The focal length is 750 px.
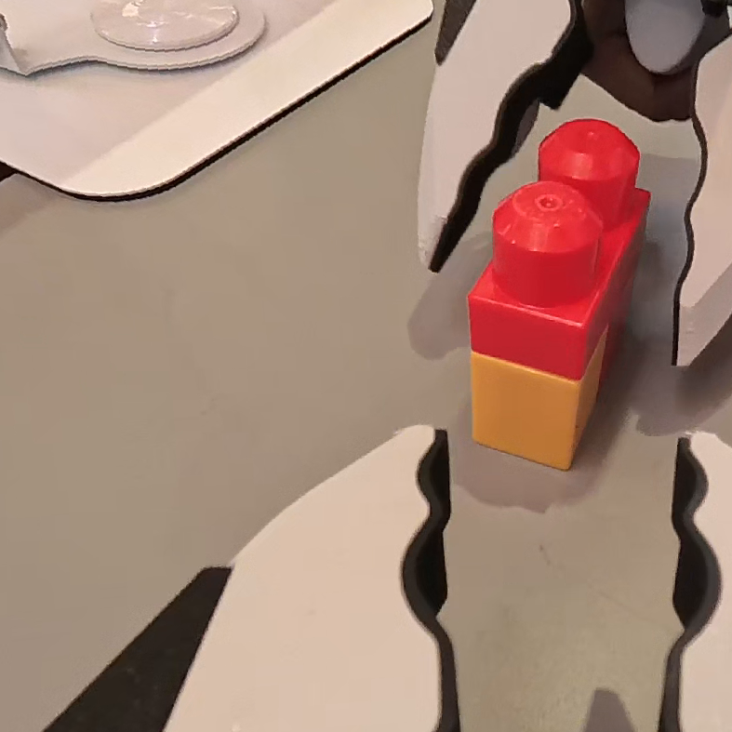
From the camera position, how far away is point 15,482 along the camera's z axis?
0.240 metres

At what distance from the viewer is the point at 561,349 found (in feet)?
0.612

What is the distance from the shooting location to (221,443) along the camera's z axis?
241 millimetres

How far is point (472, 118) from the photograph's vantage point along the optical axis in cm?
22.7

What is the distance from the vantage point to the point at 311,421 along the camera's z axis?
24.4cm

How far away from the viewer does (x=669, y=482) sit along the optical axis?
21.0 centimetres

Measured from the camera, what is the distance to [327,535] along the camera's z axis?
0.100 m

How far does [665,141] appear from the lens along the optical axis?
1.114 ft

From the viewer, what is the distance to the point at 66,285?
0.300 meters
